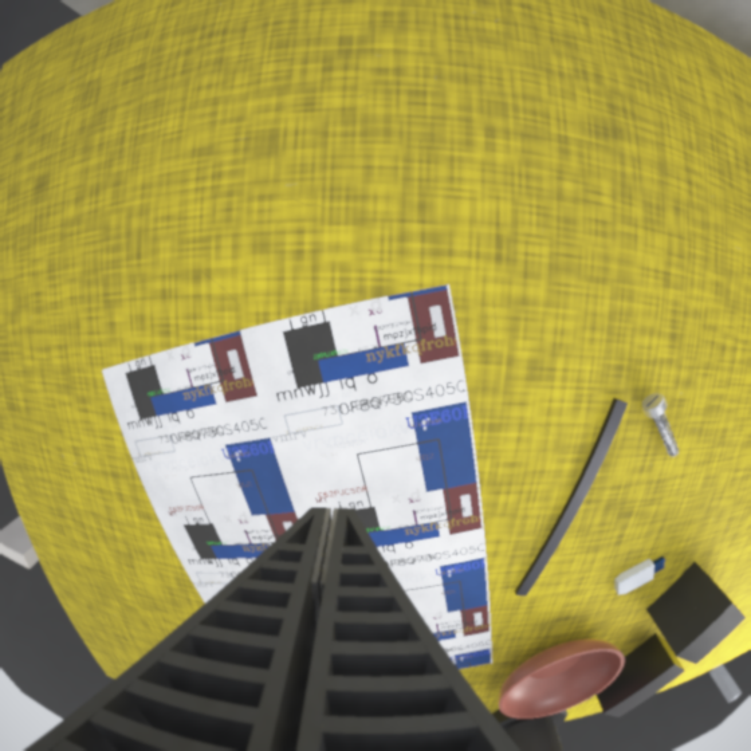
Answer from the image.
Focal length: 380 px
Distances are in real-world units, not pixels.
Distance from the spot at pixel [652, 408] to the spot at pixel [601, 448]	3.8 cm
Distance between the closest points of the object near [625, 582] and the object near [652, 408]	9.6 cm
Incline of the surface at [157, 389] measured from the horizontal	0 deg
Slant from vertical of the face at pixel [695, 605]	0 deg
